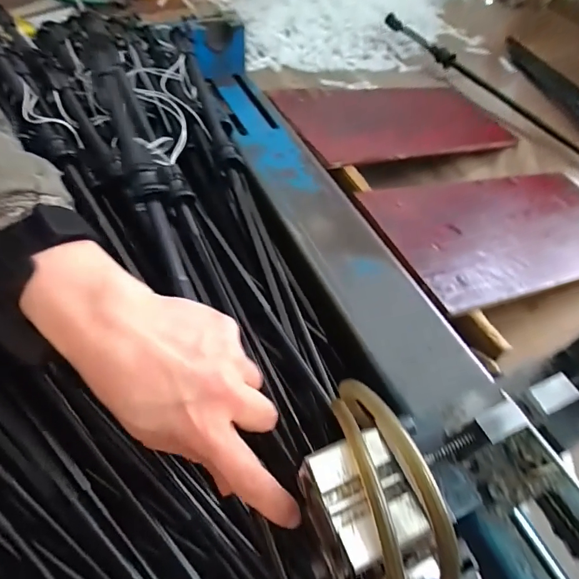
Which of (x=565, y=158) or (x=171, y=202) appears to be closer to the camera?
(x=171, y=202)

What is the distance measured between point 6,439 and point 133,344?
0.140m

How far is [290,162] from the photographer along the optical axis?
461 mm

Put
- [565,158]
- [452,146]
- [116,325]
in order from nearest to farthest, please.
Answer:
[116,325] < [452,146] < [565,158]

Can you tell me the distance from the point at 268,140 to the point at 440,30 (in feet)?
1.916

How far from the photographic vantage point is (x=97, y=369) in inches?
8.73

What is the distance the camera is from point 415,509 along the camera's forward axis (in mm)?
198

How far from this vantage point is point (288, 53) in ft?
2.512

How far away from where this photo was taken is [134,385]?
0.219m

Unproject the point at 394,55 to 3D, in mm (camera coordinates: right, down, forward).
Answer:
(195, -433, 776)

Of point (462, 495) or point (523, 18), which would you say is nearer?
point (462, 495)

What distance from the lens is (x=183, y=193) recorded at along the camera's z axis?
0.353m

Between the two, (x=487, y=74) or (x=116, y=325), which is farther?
(x=487, y=74)

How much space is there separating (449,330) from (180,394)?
0.227 meters

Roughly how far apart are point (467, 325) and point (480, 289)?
4.8 centimetres

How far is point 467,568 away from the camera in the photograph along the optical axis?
21.5 cm

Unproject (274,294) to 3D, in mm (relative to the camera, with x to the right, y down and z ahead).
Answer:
(-13, 4, 356)

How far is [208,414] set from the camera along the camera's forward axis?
0.224 metres

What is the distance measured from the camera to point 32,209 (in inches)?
8.61

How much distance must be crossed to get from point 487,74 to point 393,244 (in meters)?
0.600

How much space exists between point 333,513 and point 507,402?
125mm

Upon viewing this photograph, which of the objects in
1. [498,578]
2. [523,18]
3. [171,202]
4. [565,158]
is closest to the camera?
[498,578]

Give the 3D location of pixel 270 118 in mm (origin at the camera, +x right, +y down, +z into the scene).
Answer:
(-23, -206, 504)
